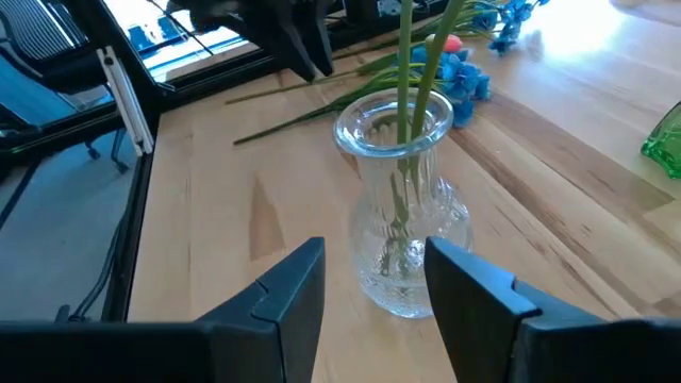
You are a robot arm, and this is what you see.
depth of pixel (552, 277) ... 22cm
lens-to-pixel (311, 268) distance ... 8cm
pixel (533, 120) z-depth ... 34cm
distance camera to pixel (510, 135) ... 33cm
